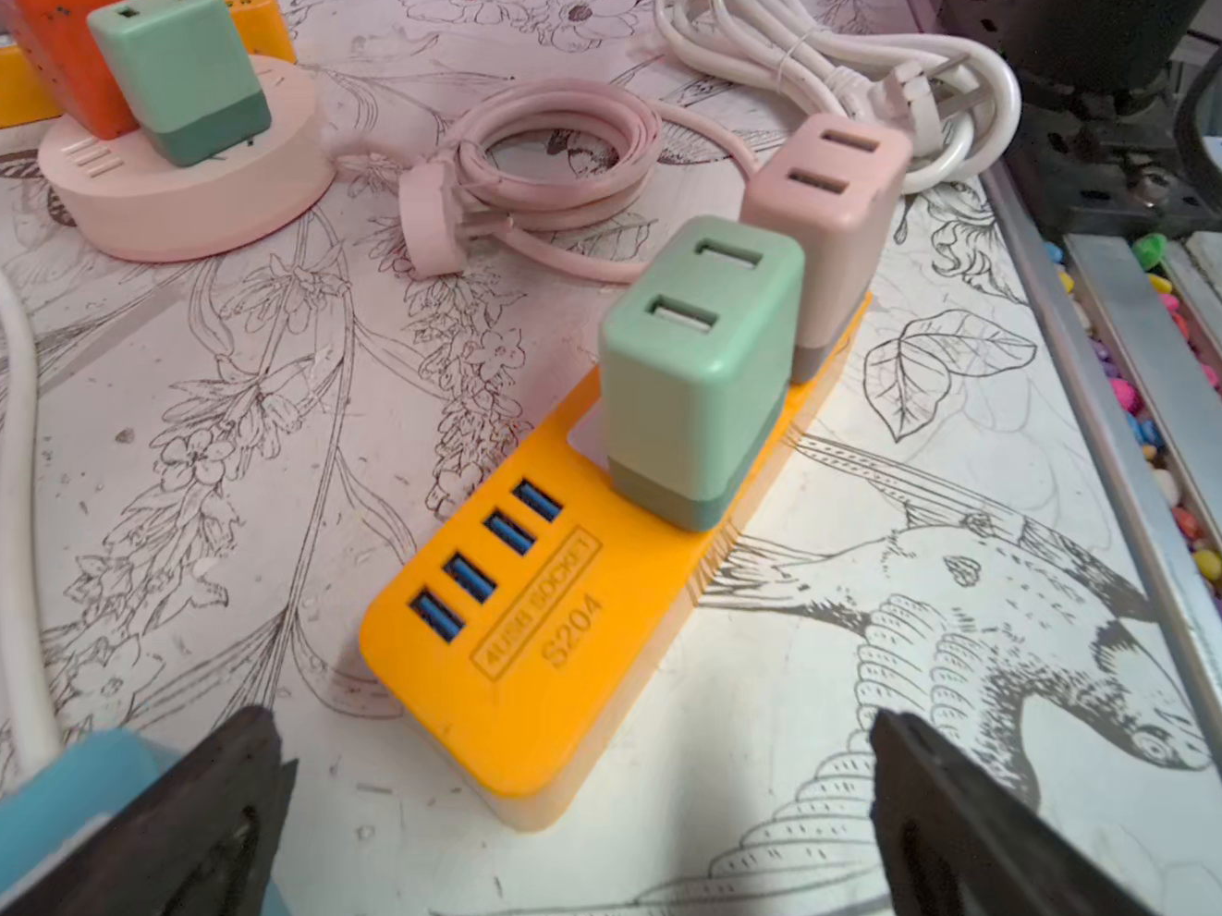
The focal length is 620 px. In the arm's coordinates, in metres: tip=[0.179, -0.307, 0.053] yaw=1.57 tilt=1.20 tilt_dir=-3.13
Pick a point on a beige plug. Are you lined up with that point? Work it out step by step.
Beige plug: pixel (823, 192)
Spot straight below the gripper: (590, 786)
Offset right in the image ≈ 0.053 m
Offset up in the image ≈ 0.091 m
Image right, in the arm's axes = (cos(yaw), sin(yaw)) = (cos(1.57), sin(1.57)) = (0.001, 1.000)
Image up, in the arm's axes = (-sin(yaw), cos(yaw)) = (-1.000, 0.001)
Move = offset right × image right + offset up × image up = 0.053 × (0.001, 1.000) + 0.091 × (-1.000, 0.001) = (-0.091, 0.053) m
Goal = tip + move = (0.179, -0.307) + (-0.091, 0.053) = (0.088, -0.254) m
Length of the move = √((-0.091)² + 0.053²) = 0.105 m
Lined up (within 0.02 m)? 0.105 ≥ 0.02, so no
